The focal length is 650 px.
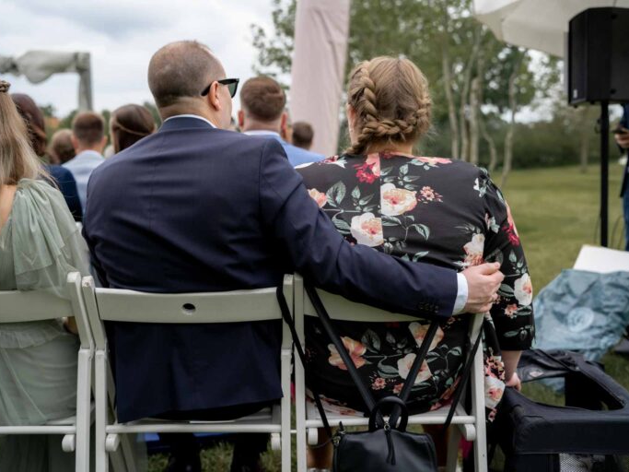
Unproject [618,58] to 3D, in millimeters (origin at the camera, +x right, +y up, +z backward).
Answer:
(1776, 1036, -3789)

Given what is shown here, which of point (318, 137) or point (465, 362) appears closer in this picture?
point (465, 362)

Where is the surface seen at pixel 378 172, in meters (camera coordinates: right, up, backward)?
(0.19, 0.19, -1.91)

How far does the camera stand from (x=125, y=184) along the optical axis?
1.80 meters

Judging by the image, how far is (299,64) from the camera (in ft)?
16.7

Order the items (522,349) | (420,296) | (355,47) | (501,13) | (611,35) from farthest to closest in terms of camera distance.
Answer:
(355,47) → (501,13) → (611,35) → (522,349) → (420,296)

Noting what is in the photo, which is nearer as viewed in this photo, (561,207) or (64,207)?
(64,207)

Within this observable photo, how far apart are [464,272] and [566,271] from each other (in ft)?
7.67

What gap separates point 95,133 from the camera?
4319 mm

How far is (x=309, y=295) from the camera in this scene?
5.92 ft

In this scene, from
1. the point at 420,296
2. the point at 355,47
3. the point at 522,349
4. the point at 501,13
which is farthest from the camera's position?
the point at 355,47

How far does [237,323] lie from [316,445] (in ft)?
1.94

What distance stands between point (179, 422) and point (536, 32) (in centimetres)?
436

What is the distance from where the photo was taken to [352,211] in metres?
1.89

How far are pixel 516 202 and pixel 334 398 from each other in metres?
17.7

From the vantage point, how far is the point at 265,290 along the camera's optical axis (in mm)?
1757

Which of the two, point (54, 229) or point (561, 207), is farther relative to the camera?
point (561, 207)

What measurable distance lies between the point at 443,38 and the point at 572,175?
18070mm

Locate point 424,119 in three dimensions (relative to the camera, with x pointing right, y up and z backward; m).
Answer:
(0.34, 0.36, -1.98)

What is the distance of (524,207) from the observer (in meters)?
16.5

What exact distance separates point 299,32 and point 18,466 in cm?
381

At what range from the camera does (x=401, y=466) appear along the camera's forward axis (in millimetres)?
1630

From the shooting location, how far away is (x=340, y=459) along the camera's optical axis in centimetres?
167
